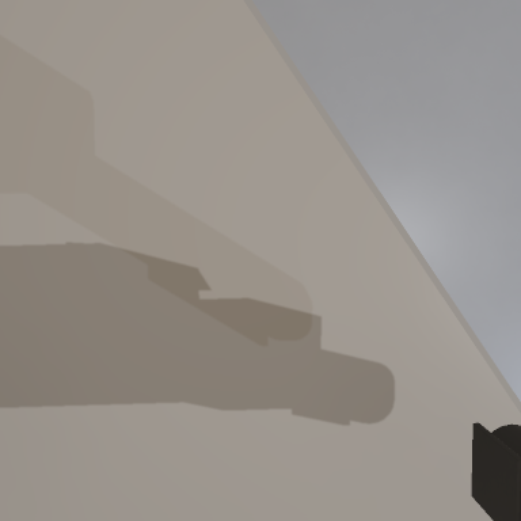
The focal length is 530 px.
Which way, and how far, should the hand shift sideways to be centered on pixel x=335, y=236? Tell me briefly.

Roughly 30mm right.

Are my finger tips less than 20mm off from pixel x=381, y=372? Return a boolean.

False

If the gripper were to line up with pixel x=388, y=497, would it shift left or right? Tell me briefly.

I'm going with right.

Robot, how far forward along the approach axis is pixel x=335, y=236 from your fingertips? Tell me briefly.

About 23mm.

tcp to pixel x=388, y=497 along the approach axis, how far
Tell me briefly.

It's 24mm.

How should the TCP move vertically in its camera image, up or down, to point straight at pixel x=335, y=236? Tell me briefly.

It has to go up to point at pixel x=335, y=236.

